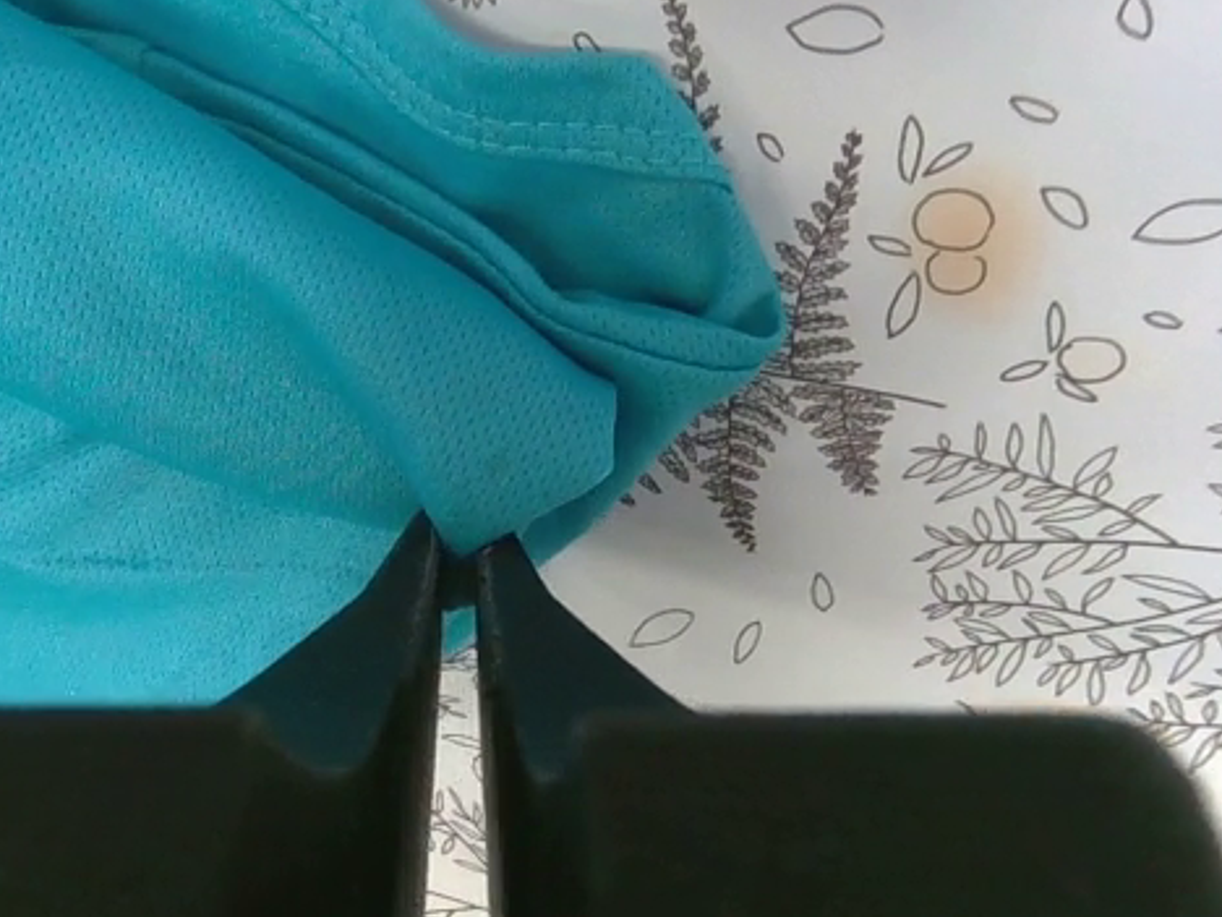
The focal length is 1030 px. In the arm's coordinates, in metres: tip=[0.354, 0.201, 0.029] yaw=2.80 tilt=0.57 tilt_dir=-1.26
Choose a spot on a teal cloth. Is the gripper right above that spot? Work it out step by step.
Teal cloth: at (105, 259)
Where the gripper would land: (496, 485)
Error right in the picture ≈ -0.039 m
Error up in the picture ≈ 0.042 m
Picture right, in the arm's axes = (cos(yaw), sin(yaw)) = (cos(2.80), sin(2.80)) = (-0.942, 0.335)
Picture up, in the arm's axes = (-sin(yaw), cos(yaw)) = (-0.335, -0.942)
Move = error right × picture right + error up × picture up = -0.039 × (-0.942, 0.335) + 0.042 × (-0.335, -0.942) = (0.023, -0.053) m
New position = tip + move = (0.354, 0.201) + (0.023, -0.053) = (0.377, 0.148) m
Distance to move = √(0.023² + (-0.053)²) = 0.058 m
Lined up (within 0.02 m)? 0.058 ≥ 0.02, so no
